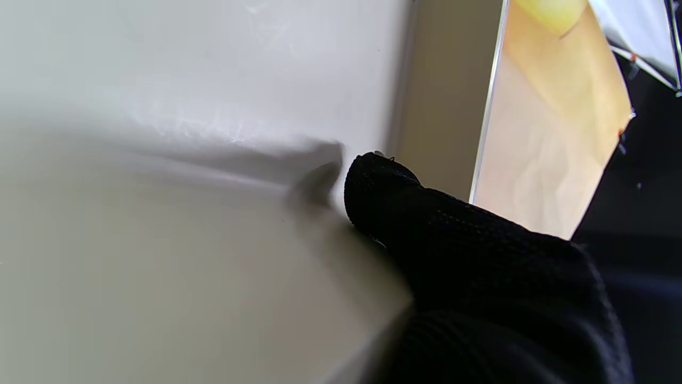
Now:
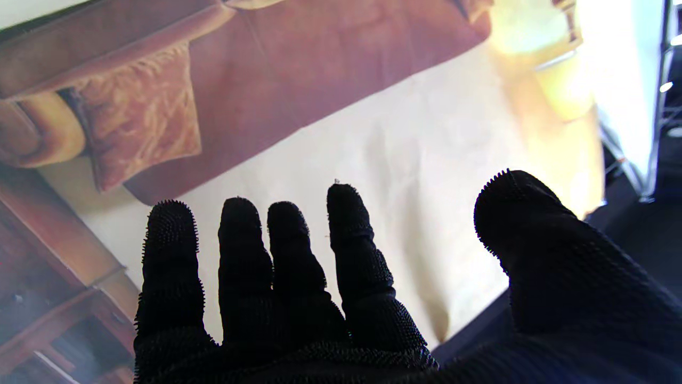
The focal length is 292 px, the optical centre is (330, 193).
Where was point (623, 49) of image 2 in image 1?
out of view
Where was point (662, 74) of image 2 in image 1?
out of view
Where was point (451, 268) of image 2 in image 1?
hidden
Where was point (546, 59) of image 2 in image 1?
out of view
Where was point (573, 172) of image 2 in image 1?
[588, 94]
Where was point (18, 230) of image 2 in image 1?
out of view
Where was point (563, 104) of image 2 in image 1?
[550, 16]
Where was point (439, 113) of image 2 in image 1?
hidden
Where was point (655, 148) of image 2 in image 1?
[671, 32]
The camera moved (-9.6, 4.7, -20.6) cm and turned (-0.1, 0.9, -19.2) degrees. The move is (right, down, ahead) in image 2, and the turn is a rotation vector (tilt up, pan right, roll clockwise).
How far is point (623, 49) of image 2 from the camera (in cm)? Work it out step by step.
Match in image 1: out of view, so can't triangulate
Depth by eye ≈ 100.9 cm
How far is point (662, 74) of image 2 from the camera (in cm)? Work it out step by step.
Match in image 1: out of view, so can't triangulate
Depth by eye ≈ 96.4 cm
